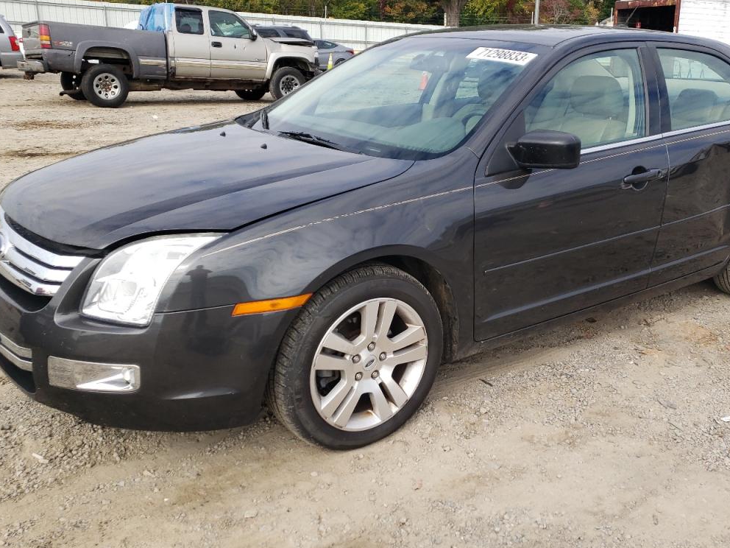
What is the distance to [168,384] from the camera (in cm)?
249

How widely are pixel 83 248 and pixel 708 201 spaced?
314 cm

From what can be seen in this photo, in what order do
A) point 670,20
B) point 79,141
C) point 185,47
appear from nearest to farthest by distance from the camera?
point 79,141
point 185,47
point 670,20

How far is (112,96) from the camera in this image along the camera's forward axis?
1401 centimetres

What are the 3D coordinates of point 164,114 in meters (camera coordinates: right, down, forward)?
(-3.59, -2.87, 13.44)

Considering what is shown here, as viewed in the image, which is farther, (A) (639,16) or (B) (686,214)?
(A) (639,16)

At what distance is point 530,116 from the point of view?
10.5 feet

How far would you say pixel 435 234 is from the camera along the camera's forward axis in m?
2.88

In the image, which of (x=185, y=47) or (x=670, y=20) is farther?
(x=670, y=20)

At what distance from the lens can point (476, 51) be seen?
3.57 metres

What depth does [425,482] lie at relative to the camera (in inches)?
108

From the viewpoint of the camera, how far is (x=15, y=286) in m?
2.70

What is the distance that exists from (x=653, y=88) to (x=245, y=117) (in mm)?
2190

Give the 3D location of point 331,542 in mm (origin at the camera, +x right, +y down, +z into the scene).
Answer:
(-108, 877, 2444)

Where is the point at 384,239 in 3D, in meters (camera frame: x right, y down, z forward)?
(0.07, -0.13, 2.74)

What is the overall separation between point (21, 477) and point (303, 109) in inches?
84.5

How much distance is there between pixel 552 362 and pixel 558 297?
19.1 inches

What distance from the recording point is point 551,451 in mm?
2958

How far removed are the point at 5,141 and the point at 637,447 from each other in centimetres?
993

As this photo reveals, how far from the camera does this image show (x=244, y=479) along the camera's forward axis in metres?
2.77

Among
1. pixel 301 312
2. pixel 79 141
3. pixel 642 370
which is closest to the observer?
pixel 301 312

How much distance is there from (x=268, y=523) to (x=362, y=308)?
2.66ft

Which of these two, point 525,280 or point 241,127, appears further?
point 241,127
